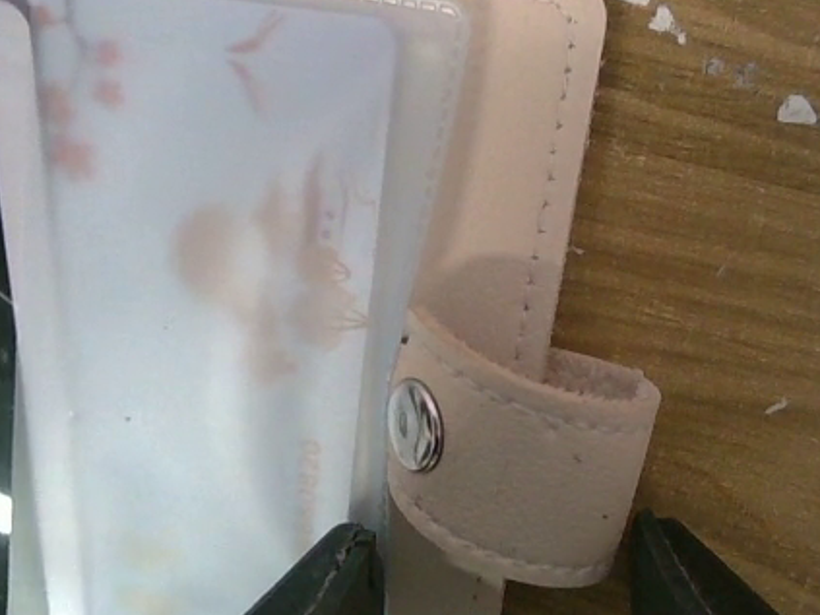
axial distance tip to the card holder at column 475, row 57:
1.5 cm
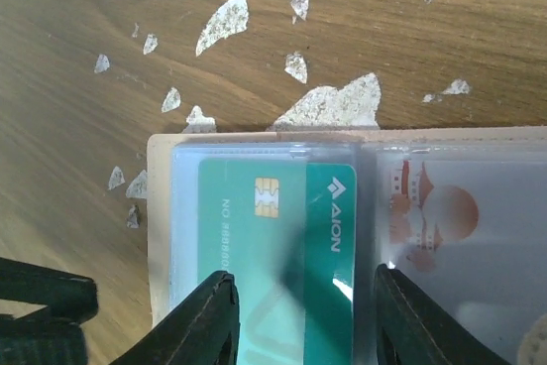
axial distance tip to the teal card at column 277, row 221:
1.6 cm
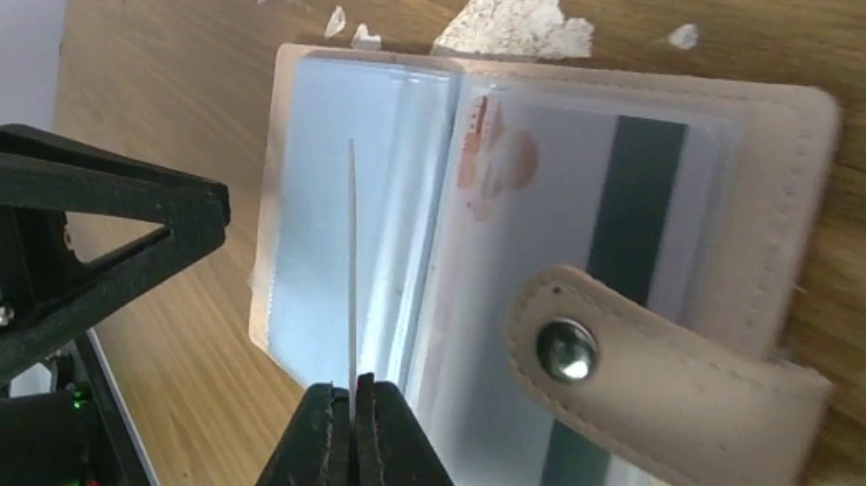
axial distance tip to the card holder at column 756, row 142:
2.1 cm
